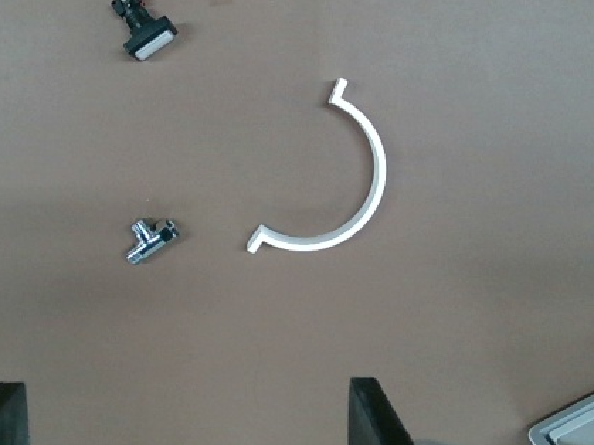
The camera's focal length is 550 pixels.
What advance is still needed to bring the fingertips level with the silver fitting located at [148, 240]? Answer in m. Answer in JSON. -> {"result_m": 0.389}
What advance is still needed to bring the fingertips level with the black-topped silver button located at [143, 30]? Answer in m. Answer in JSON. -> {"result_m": 0.365}
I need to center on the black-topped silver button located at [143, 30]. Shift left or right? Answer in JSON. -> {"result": "left"}
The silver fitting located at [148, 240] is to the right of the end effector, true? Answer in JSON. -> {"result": false}
